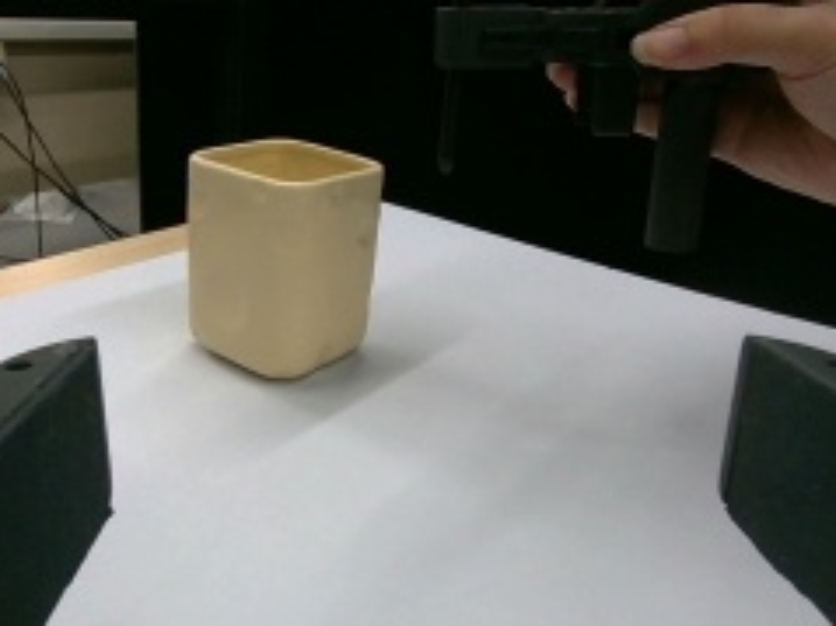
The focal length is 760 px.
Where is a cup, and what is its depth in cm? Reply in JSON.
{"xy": [281, 194], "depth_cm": 35.7}
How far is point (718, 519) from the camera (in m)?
0.33
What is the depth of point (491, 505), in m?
0.33
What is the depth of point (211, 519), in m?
0.30
